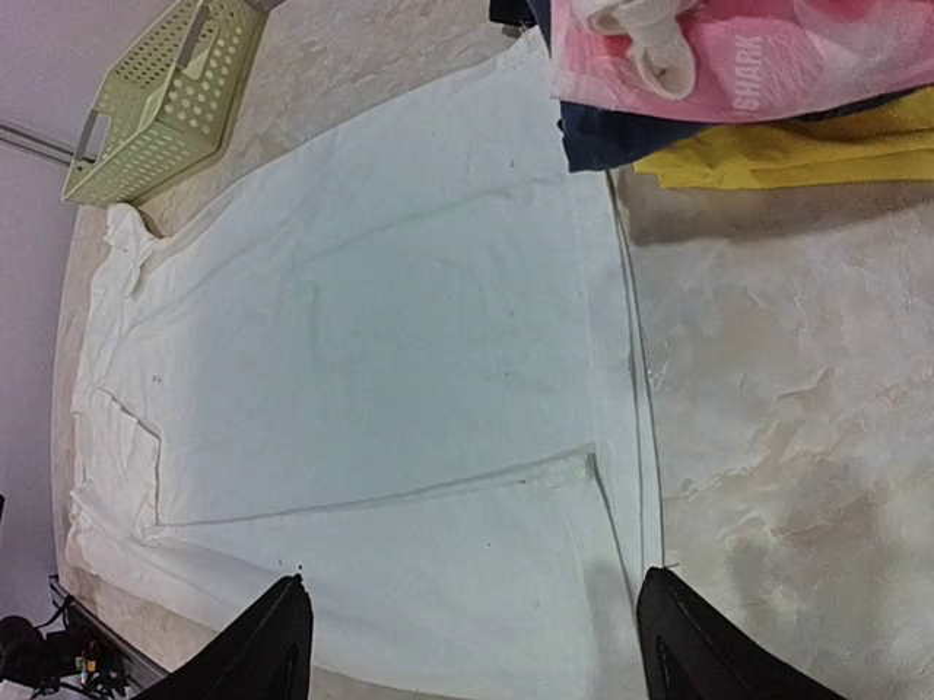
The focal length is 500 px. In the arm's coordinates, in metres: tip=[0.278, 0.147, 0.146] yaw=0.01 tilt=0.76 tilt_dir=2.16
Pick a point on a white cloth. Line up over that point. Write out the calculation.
White cloth: at (365, 385)
Where the gripper would land: (614, 509)
Error right in the picture ≈ -0.141 m
Error up in the picture ≈ 0.067 m
Picture right, in the arm's axes = (cos(yaw), sin(yaw)) = (cos(0.01), sin(0.01)) = (1.000, 0.010)
Picture up, in the arm's axes = (-sin(yaw), cos(yaw)) = (-0.010, 1.000)
Move = error right * picture right + error up * picture up = -0.141 * (1.000, 0.010) + 0.067 * (-0.010, 1.000) = (-0.142, 0.066) m
New position = tip + move = (0.278, 0.147) + (-0.142, 0.066) = (0.136, 0.213) m
Length of the move = sqrt((-0.142)^2 + 0.066^2) = 0.157 m
Lined up before moving (within 0.02 m)? 0.157 >= 0.02, so no
